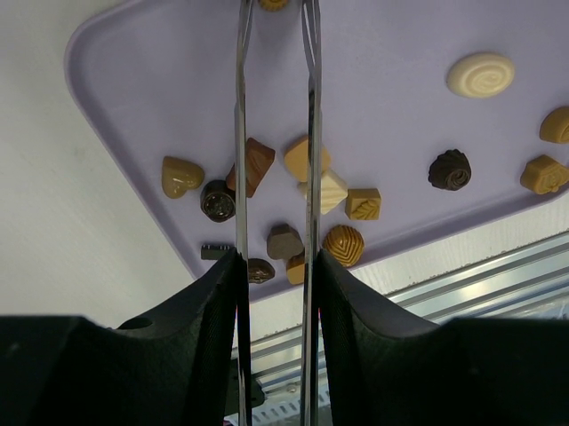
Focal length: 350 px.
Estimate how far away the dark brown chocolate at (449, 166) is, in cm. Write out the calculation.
Real size ≈ 2.8 cm
Endpoints: (449, 150), (449, 190)
Apparent size = 190 − 150 = 40 px
Distance = focal length × real size / apparent size = 350 × 2.8 / 40 = 24.5 cm
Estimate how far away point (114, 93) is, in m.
0.21
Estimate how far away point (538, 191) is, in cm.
25.2
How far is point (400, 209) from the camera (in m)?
0.27
